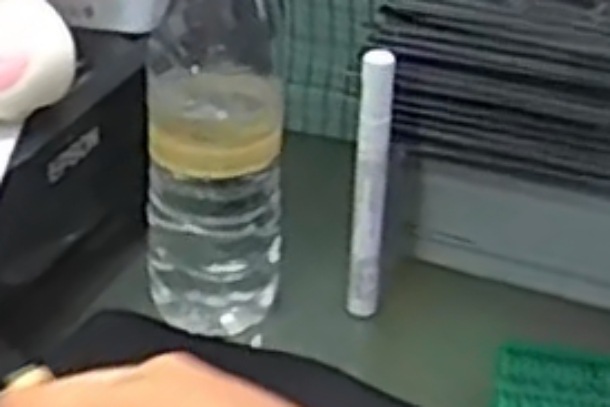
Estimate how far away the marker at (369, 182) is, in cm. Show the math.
Edges: (380, 48), (362, 318)
True size across the view ~ 13.3 cm
Size in pixels = sqrt((380 - 362)**2 + (318 - 48)**2) = 271 px
Focal length ~ 1320 px
Depth = focal length * true size / size in pixels = 1320 * 13.3 / 271 = 64.8 cm
